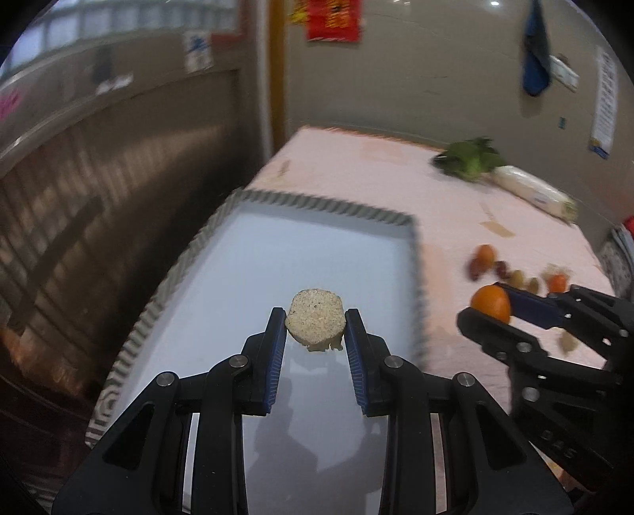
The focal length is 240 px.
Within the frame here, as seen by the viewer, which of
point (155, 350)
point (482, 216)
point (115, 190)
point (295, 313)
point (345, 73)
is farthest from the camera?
point (345, 73)

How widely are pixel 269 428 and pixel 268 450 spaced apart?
0.018 meters

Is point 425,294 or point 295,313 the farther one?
point 425,294

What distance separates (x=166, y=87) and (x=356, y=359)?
17.37 inches

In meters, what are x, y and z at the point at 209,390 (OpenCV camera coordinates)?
(-0.032, 0.040, 0.061)

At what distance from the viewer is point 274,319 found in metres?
0.109

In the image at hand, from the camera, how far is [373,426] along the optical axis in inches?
5.82

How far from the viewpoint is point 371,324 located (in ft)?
0.691

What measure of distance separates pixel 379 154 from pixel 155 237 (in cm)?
47.9

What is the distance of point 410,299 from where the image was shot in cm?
22.3

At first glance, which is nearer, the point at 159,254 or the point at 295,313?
the point at 295,313

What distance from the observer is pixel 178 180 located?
37.8 centimetres

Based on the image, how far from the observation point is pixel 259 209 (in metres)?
0.308

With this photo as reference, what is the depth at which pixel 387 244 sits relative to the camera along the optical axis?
28.5cm

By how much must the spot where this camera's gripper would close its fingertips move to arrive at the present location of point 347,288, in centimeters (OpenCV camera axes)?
(3.3, -0.5, 10.7)

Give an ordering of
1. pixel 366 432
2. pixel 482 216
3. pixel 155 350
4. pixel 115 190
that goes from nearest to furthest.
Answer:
pixel 366 432 < pixel 155 350 < pixel 115 190 < pixel 482 216

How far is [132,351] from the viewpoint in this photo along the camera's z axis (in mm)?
147

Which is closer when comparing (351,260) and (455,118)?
(351,260)

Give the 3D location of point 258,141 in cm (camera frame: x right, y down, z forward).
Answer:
(-17.0, -36.2, 68.0)

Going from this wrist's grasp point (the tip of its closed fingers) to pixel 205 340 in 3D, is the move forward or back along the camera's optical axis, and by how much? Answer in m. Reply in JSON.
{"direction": "forward", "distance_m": 0.061}

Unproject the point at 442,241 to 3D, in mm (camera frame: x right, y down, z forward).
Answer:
(173, -24, 297)

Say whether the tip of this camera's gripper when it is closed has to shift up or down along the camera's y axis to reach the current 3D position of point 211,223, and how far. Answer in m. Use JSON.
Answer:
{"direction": "up", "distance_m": 0.073}

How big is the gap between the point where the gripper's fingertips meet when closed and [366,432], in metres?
0.102

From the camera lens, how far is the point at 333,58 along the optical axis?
0.557m

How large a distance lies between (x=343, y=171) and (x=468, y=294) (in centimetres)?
29.9

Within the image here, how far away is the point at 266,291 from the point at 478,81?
33.61 inches

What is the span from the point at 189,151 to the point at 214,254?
268 mm
